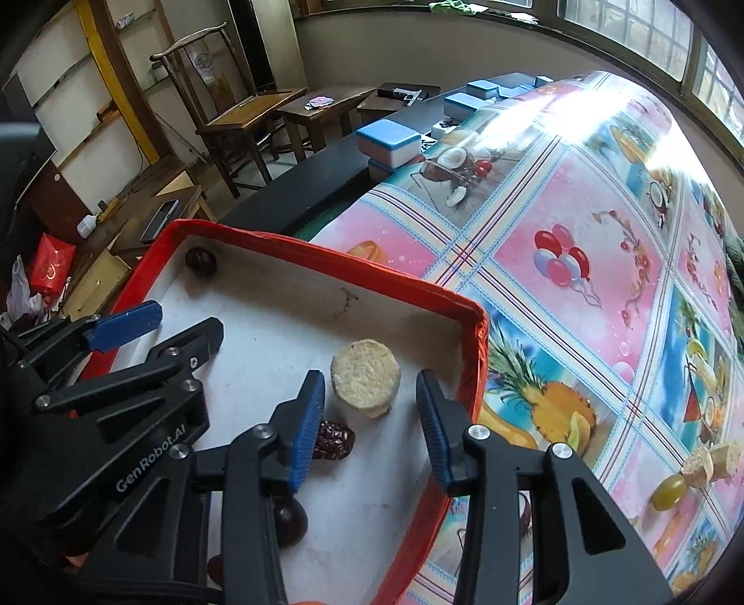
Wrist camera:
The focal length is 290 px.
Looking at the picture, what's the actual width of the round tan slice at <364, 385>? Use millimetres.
30 mm
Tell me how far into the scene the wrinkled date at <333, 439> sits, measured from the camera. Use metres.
0.108 m
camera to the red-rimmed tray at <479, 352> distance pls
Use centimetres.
10.9 cm
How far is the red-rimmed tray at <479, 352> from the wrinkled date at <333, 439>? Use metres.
0.069 m
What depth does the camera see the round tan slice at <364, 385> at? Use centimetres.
11.3 cm
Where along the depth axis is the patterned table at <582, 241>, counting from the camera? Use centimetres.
14.6 cm
